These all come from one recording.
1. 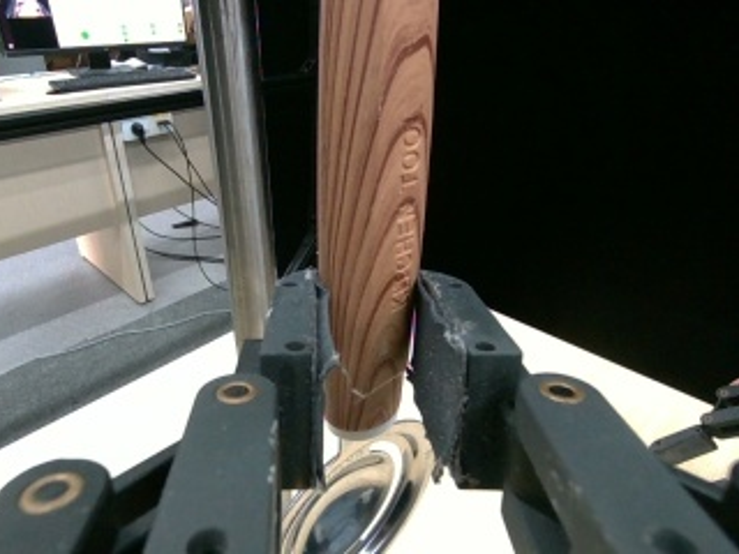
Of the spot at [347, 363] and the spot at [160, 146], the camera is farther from the spot at [160, 146].
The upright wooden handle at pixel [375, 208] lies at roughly 92 millimeters from the camera.
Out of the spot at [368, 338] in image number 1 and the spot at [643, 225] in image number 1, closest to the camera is the spot at [368, 338] in image number 1.
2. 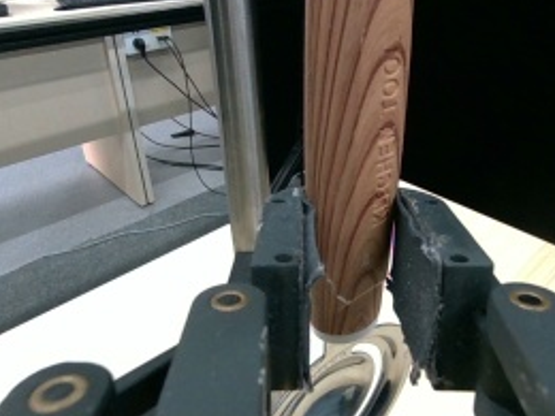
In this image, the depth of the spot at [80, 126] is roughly 1570 millimeters.
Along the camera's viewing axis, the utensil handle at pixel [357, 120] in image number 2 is 89 millimeters out.
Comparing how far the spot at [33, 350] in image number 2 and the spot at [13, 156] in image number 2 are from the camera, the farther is the spot at [13, 156] in image number 2.
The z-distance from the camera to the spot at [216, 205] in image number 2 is 1880 millimeters.
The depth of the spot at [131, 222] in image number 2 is 1790 millimeters.
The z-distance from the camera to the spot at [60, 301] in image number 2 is 1440 millimeters.
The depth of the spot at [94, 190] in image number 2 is 2005 millimeters.
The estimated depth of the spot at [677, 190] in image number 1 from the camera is 736 millimeters.
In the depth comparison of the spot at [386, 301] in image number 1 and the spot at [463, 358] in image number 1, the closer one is the spot at [463, 358] in image number 1.
